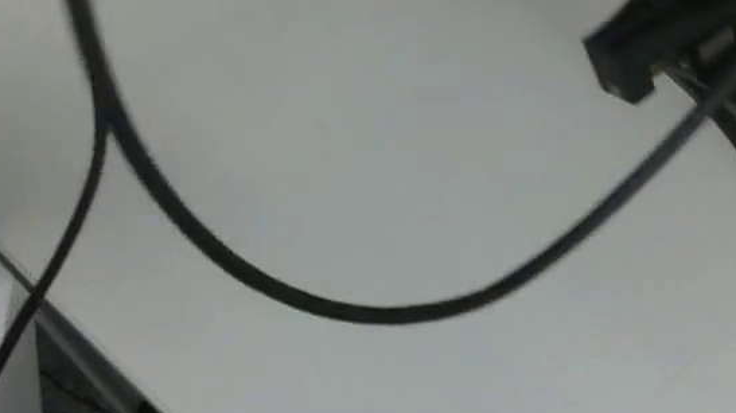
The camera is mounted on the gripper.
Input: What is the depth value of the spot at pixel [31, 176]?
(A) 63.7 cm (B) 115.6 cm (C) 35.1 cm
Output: (A)
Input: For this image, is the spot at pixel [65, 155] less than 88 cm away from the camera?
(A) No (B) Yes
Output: (B)
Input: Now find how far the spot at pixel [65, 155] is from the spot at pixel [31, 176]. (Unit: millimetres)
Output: 19 mm
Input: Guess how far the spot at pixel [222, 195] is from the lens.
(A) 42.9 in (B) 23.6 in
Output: (B)
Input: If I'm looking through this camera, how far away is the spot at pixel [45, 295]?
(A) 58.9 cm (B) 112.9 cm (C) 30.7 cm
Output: (A)
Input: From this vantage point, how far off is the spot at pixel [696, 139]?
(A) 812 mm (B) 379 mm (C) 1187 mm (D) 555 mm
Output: (D)
